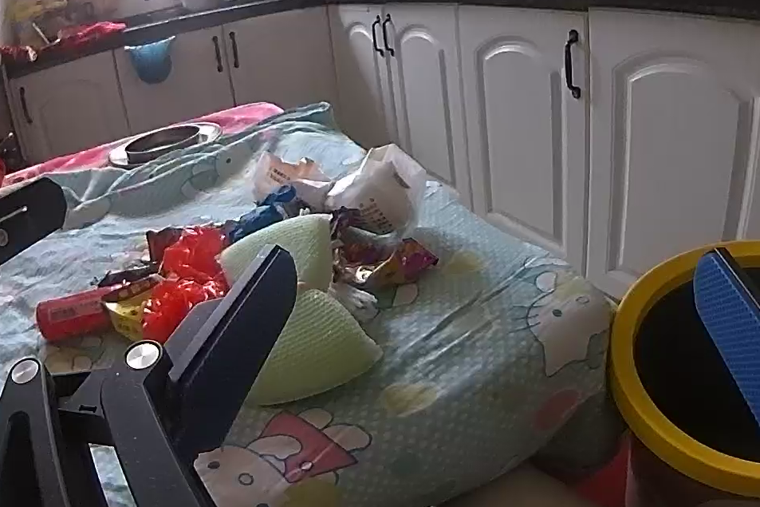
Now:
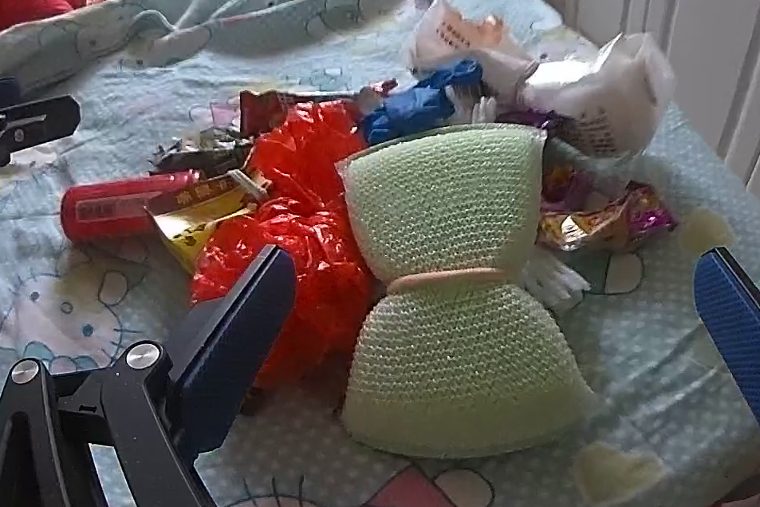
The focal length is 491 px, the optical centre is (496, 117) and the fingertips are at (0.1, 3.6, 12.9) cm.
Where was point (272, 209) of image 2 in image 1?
[183, 285]
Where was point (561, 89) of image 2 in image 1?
[344, 191]
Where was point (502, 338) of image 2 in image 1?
[312, 315]
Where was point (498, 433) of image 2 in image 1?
[322, 371]
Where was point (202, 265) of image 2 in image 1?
[147, 322]
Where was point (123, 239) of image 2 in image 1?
[83, 334]
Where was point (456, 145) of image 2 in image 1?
[278, 228]
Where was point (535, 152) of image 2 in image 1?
[322, 223]
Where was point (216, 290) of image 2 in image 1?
[167, 328]
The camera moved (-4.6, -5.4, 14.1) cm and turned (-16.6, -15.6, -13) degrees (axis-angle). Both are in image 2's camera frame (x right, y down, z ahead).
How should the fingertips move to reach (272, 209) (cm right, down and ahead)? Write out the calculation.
Match in image 1: (183, 285)
Lens distortion: too large to triangulate
Depth: about 18.4 cm
Right of the camera: about -9.2 cm
Down from the camera: about 3.8 cm
From the fingertips = (right, down, depth) - fingertips = (-9.2, 3.8, 18.4) - (0.1, 3.6, 12.9) = (-9.3, 0.2, 5.5) cm
Between the fingers? no
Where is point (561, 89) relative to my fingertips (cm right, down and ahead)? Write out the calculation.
Match in image 1: (344, 191)
Lens distortion: too large to triangulate
Depth: about 25.2 cm
Right of the camera = (x - centre x) * depth / focal length = (561 - 496) * 25.2 / 491 = 3.3 cm
Down from the camera = (y - centre y) * depth / focal length = (89 - 117) * 25.2 / 491 = -1.4 cm
From the fingertips = (right, down, depth) - fingertips = (3.3, -1.4, 25.2) - (0.1, 3.6, 12.9) = (3.2, -5.0, 12.3) cm
Between the fingers? no
